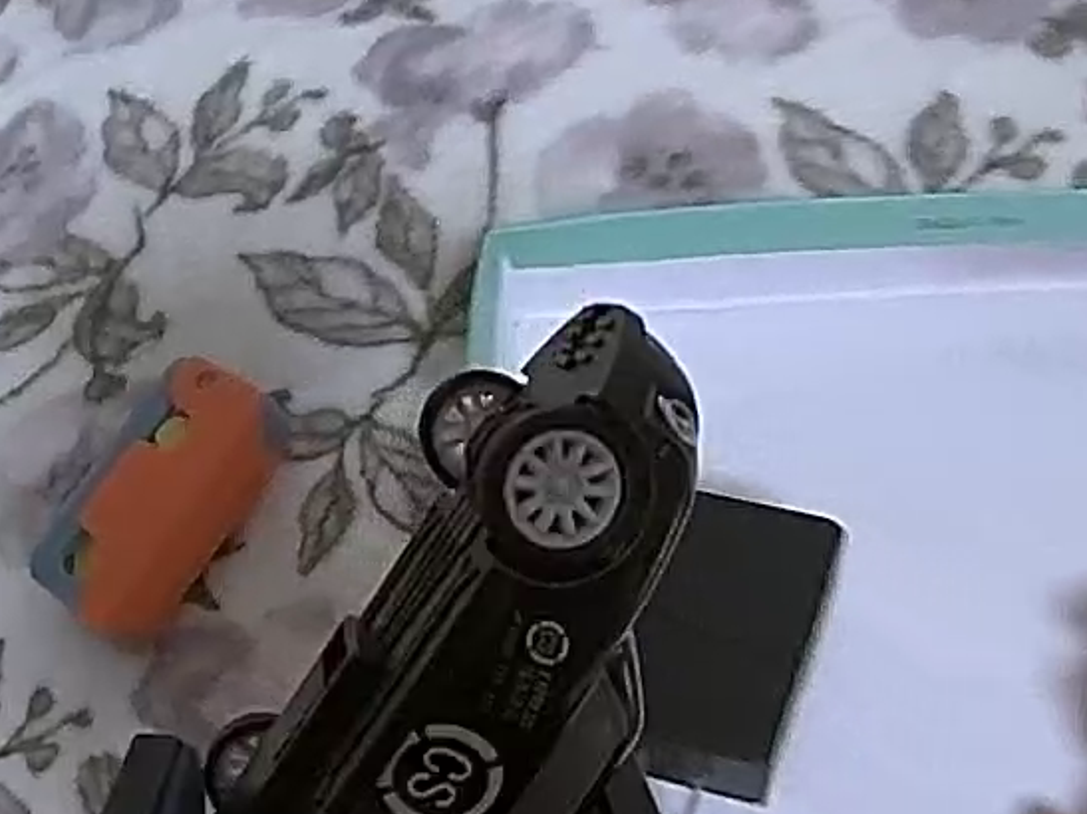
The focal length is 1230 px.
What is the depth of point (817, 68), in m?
0.318
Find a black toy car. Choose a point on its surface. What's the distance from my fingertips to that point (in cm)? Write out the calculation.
Where the fingertips would meet: at (376, 785), depth ≈ 12.9 cm
Black toy car: at (460, 719), depth ≈ 10.1 cm
Forward = object depth - fingertip depth = 10.1 - 12.9 = -2.8 cm
Right of the fingertips ≈ 0.7 cm
Down from the fingertips ≈ -1.4 cm
Distance = √(forward² + right² + down²) = √((-2.8)² + 0.7² + (-1.4)²) = 3.2 cm
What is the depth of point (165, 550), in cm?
28.2
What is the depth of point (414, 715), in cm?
10.2
